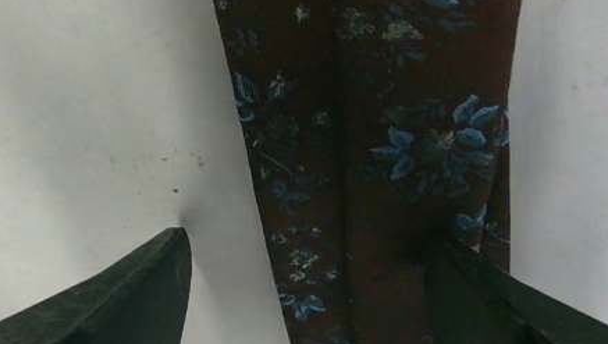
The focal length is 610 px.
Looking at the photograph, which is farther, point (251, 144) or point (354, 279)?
point (354, 279)

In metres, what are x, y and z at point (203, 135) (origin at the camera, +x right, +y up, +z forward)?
(-0.022, 0.008, 0.134)

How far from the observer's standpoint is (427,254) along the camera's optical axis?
0.141 metres

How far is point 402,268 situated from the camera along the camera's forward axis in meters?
0.145

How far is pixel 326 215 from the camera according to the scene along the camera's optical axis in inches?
5.56

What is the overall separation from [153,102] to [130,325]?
0.048 metres

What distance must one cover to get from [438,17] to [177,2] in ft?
0.160

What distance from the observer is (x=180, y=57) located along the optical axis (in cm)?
12.2

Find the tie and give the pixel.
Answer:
(358, 48)

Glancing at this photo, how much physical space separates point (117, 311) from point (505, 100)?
0.267 ft

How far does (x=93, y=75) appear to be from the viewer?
0.411 feet

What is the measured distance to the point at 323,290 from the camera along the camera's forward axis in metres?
0.158

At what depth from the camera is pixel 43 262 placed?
0.162 meters

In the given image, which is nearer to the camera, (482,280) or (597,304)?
(482,280)

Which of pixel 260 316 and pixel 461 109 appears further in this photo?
pixel 260 316

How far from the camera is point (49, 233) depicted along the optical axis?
0.154 meters

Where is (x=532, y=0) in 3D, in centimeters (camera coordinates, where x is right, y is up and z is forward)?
(4.3, 3.3, 11.4)

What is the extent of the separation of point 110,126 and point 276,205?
0.041m
